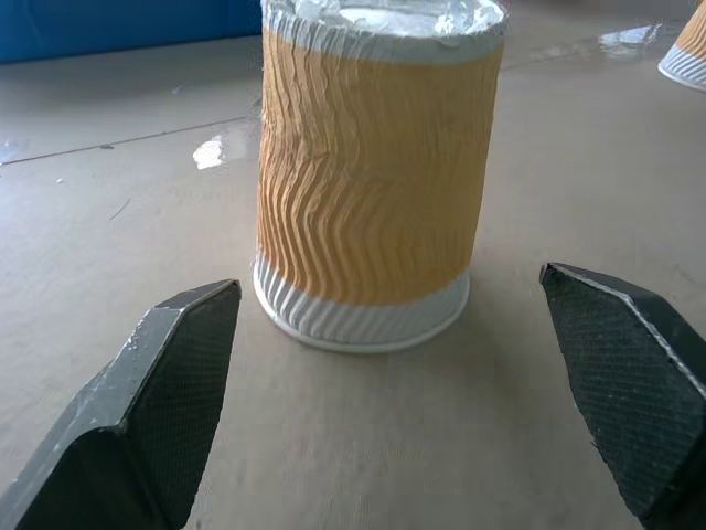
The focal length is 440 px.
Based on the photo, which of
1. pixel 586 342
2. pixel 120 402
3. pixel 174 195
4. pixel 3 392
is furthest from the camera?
pixel 174 195

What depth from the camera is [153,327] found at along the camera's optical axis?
0.071 metres

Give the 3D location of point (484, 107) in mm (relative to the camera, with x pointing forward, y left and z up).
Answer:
(100, -30, 37)

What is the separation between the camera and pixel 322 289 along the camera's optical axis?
0.397ft

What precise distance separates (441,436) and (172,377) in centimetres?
7.0

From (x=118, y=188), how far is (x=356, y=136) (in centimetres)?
13.6

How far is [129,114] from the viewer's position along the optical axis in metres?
0.239

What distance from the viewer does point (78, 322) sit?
131 millimetres

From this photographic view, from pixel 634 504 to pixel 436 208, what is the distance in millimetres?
69

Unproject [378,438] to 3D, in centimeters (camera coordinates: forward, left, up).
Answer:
(10.8, -0.6, -4.3)

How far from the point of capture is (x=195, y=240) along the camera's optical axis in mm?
162

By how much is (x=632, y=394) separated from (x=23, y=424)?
0.134 meters

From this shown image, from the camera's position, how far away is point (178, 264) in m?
0.152

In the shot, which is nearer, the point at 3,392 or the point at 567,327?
the point at 567,327

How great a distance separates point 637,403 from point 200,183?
0.175 m

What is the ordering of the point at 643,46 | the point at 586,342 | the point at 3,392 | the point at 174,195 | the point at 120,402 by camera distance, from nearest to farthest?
1. the point at 120,402
2. the point at 586,342
3. the point at 3,392
4. the point at 174,195
5. the point at 643,46

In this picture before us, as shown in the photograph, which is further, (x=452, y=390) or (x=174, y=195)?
(x=174, y=195)

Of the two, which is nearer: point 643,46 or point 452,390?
point 452,390

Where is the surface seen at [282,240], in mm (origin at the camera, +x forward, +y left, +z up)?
(119, 19, 7)

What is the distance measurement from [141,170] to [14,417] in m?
0.121

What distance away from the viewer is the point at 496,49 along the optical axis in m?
0.094

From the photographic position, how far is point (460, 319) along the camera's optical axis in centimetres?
13.8

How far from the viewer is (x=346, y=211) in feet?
0.345
